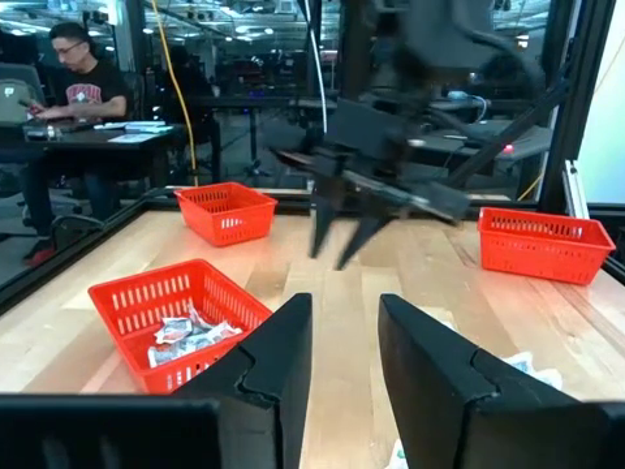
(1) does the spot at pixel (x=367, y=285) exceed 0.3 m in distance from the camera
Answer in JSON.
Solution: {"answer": true}
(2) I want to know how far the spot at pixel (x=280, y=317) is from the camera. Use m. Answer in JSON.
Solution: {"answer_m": 0.088}
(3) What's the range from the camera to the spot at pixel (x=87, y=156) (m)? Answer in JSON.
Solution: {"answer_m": 2.120}
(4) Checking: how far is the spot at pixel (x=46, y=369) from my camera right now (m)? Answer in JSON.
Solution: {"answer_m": 0.362}
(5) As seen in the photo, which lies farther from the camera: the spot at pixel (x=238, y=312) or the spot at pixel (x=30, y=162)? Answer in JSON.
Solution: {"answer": "spot at pixel (x=30, y=162)"}
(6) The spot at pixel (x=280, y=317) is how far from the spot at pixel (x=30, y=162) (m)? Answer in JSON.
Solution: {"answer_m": 2.851}
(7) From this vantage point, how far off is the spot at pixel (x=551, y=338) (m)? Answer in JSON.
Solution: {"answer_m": 0.424}
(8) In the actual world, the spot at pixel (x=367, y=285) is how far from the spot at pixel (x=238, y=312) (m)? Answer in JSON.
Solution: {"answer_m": 0.192}
